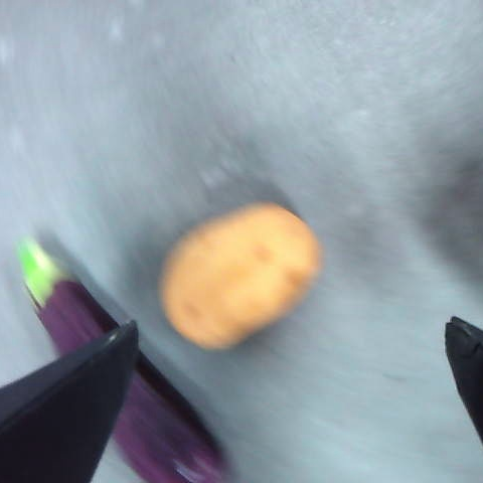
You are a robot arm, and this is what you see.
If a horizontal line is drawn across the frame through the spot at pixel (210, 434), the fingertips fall above it.
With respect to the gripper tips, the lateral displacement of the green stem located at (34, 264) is 152 mm to the left.
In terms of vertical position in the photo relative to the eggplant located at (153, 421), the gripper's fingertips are further up.
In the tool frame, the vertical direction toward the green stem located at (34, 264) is down.
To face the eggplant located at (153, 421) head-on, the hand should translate 73 mm to the left and 100 mm down.
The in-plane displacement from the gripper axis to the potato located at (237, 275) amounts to 29 mm to the left and 28 mm down.
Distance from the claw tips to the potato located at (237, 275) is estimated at 111 mm.
